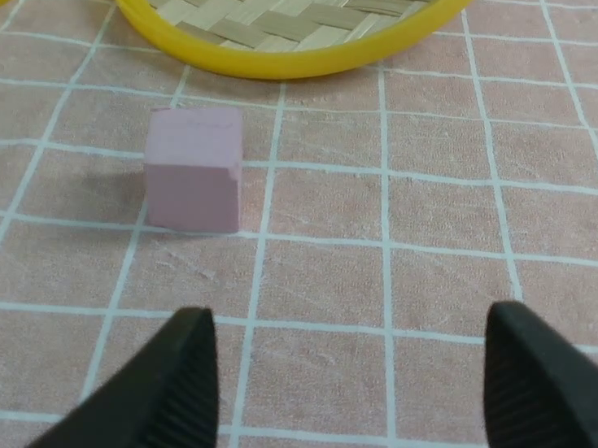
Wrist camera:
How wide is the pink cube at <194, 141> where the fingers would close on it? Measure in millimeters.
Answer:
34 mm
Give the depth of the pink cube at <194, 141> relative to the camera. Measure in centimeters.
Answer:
27.2 cm
